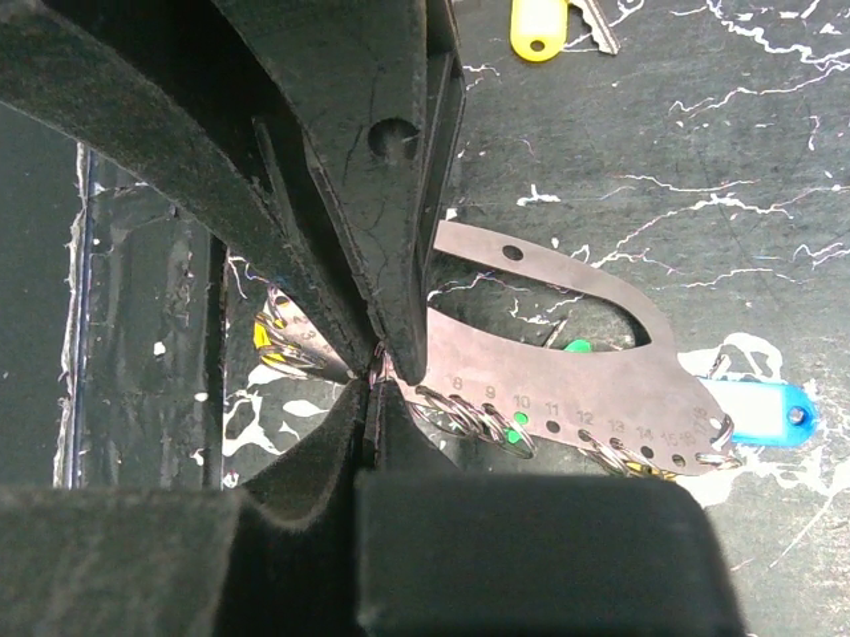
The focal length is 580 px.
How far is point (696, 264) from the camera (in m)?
0.213
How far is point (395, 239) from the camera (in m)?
0.106
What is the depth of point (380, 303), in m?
0.120
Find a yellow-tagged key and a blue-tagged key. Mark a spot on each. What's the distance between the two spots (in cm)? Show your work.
Yellow-tagged key: at (546, 29), depth ≈ 22.9 cm
Blue-tagged key: at (773, 412), depth ≈ 19.4 cm
Difference across the image ≈ 16.3 cm
Depth difference = 22.9 - 19.4 = 3.5 cm
Total distance = sqrt(difference across the image^2 + depth difference^2) = sqrt(16.3^2 + 3.5^2) = 16.7 cm
